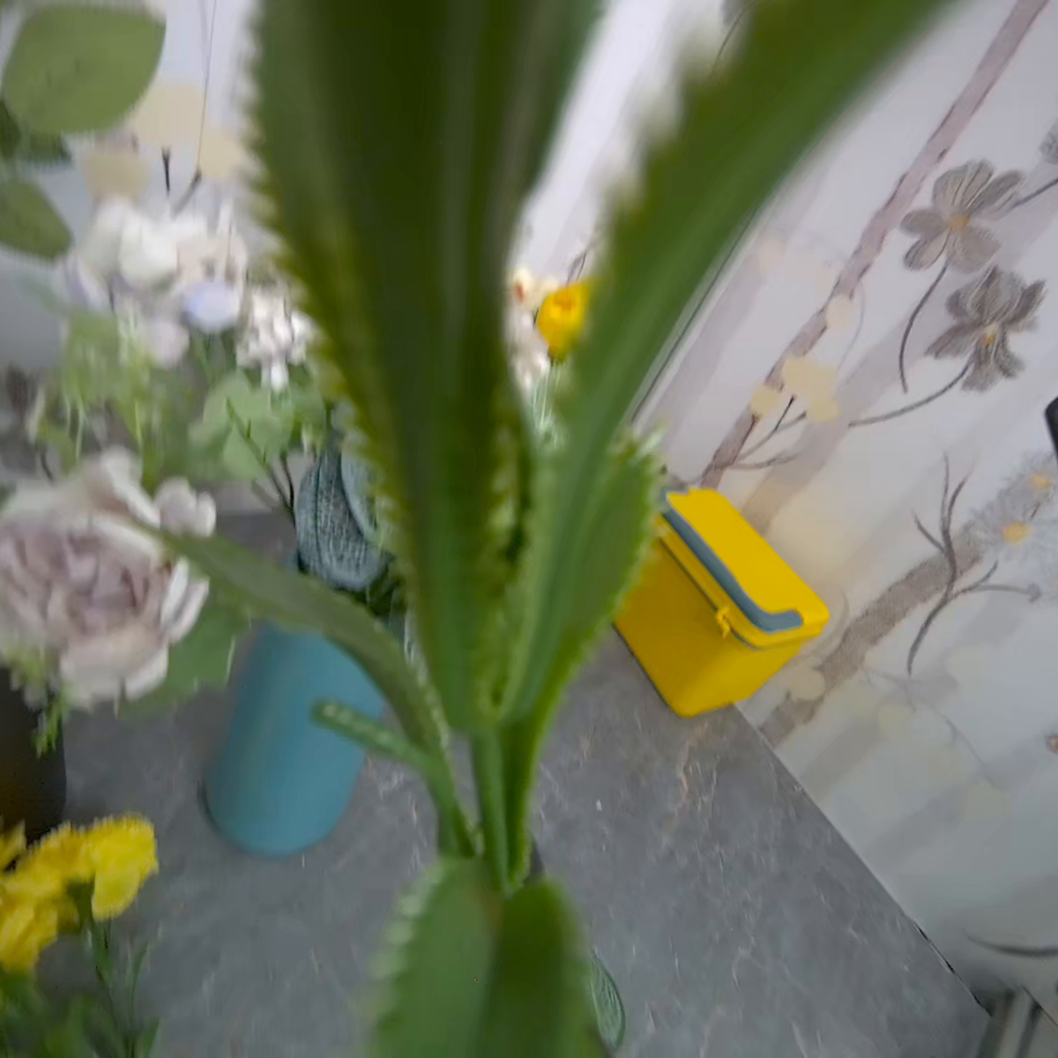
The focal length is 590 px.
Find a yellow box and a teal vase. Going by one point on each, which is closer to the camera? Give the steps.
Yellow box: at (719, 614), depth ≈ 60.0 cm
Teal vase: at (285, 773), depth ≈ 34.4 cm
Compare the depths: 34.4 < 60.0
Closer to the camera: teal vase
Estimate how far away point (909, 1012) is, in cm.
51.6
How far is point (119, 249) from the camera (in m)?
0.203
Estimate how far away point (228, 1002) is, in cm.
33.1
